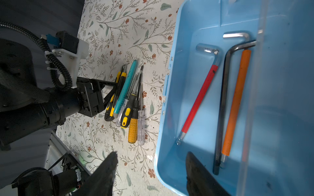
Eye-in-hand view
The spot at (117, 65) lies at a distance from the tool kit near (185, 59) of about 0.22 m.
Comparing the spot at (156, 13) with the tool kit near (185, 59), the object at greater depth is the spot at (156, 13).
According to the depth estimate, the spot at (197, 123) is 0.20 m from the camera.
